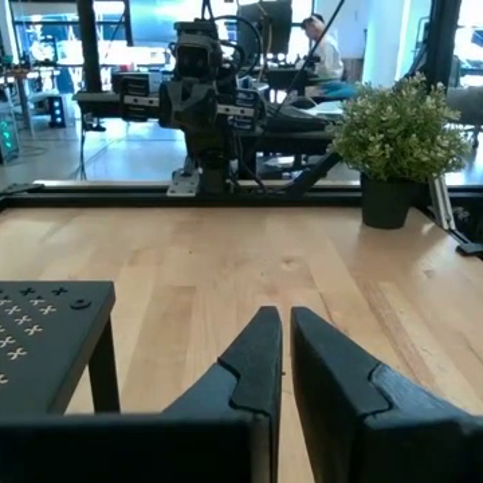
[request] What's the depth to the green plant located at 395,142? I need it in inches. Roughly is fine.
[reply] 23 in.
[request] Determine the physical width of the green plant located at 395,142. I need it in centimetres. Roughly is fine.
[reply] roughly 15 cm
